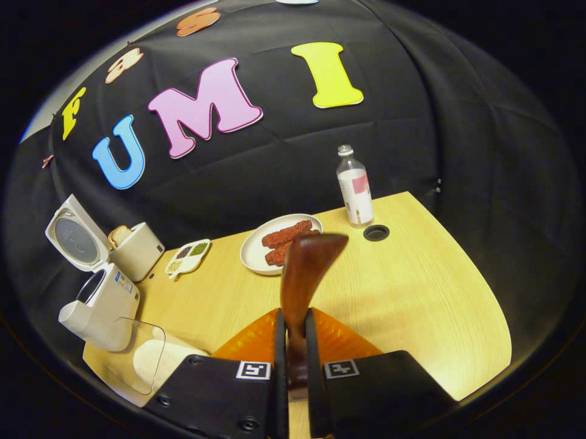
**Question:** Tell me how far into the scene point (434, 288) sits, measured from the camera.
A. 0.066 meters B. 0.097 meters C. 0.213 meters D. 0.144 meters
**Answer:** C. 0.213 meters

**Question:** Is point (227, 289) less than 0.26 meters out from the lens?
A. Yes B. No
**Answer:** B. No

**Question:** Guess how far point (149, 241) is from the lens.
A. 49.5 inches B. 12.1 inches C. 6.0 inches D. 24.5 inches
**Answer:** D. 24.5 inches

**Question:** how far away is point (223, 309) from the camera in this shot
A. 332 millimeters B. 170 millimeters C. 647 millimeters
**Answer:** A. 332 millimeters

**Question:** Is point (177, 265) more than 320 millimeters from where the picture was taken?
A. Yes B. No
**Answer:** A. Yes

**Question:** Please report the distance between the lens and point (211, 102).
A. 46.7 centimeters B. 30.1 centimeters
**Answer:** A. 46.7 centimeters

